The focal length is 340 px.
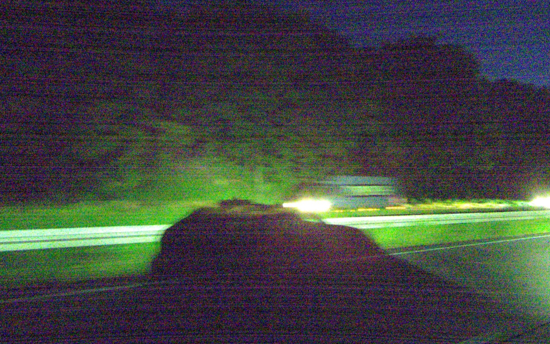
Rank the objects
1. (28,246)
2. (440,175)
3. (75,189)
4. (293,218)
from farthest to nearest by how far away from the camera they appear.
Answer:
(440,175)
(75,189)
(293,218)
(28,246)

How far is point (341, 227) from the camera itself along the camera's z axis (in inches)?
337

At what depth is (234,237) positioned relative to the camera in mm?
7281

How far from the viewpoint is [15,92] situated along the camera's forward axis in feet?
70.3

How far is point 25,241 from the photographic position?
16.6 feet

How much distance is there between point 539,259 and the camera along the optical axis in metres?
7.81

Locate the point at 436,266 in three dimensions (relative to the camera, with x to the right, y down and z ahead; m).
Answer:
(3.18, 1.78, 6.78)

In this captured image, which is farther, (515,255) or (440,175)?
(440,175)

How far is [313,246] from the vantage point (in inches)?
310

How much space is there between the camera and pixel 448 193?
44297mm

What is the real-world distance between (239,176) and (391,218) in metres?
20.8

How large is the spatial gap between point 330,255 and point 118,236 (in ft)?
14.7

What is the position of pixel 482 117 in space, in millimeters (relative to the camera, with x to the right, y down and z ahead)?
(22029, -5462, 37532)

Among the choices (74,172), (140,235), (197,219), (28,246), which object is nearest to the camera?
(28,246)

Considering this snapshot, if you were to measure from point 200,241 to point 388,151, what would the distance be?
2712cm

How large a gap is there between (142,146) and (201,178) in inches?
216

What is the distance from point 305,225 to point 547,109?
5695 cm

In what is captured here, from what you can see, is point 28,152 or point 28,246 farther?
point 28,152

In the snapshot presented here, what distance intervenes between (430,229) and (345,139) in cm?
2004

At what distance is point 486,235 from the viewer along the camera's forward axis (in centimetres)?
1140

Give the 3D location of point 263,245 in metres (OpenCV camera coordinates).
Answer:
(-0.26, 1.59, 7.60)

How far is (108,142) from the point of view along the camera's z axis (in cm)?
2050

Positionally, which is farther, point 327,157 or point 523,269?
point 327,157
